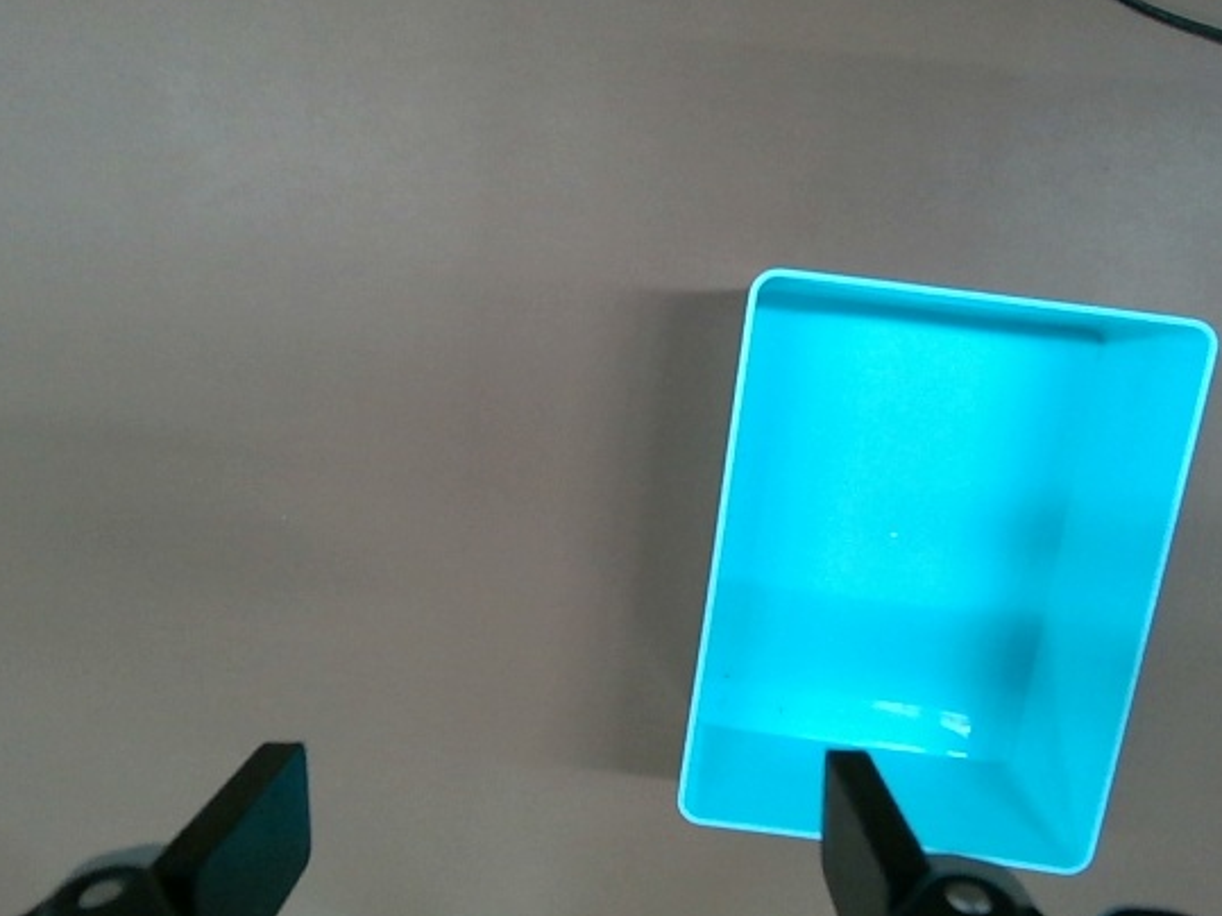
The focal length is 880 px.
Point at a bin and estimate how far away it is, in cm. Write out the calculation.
Location: (1125, 581)
Opposite edges: (715, 540), (1157, 602)
Apparent size = √((1157 − 715)² + (602 − 540)²) = 446 px
Physical size ≈ 24.3 cm
Distance from the camera = focal length × physical size / apparent size = 880 × 24.3 / 446 = 47.9 cm
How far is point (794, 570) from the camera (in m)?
0.553
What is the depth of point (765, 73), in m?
0.508
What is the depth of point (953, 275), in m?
0.521
